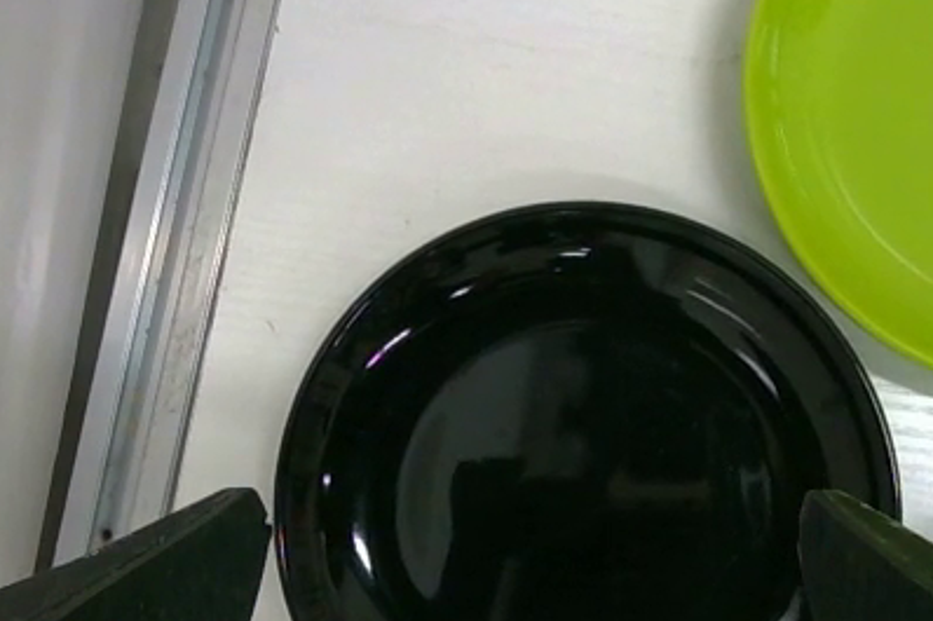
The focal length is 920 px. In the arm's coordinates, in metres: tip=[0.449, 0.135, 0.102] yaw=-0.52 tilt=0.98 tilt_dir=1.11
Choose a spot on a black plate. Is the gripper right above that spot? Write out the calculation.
Black plate: pixel (573, 505)
Spot straight below the gripper: (583, 505)
Error right in the picture ≈ -0.002 m
Error up in the picture ≈ 0.000 m
Picture right, in the arm's axes = (cos(yaw), sin(yaw)) = (cos(-0.52), sin(-0.52)) = (0.868, -0.497)
Picture up, in the arm's axes = (-sin(yaw), cos(yaw)) = (0.497, 0.868)
Move = error right × picture right + error up × picture up = -0.002 × (0.868, -0.497) + 0.000 × (0.497, 0.868) = (-0.002, 0.001) m
Target = tip + move = (0.449, 0.135) + (-0.002, 0.001) = (0.447, 0.136) m
Distance to move = √((-0.002)² + 0.001²) = 0.002 m
Lined up (within 0.02 m)? 0.002 < 0.02, so yes
